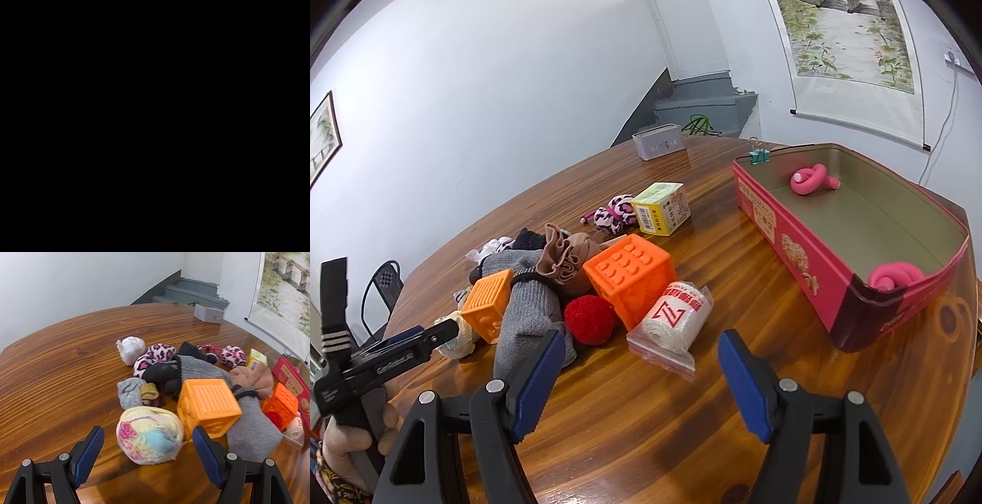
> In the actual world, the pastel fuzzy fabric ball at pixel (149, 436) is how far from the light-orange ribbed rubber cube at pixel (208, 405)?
2.6 inches.
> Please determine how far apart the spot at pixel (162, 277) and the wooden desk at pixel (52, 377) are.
81.7 inches.
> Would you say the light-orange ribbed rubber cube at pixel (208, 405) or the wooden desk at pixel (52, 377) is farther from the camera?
The wooden desk.
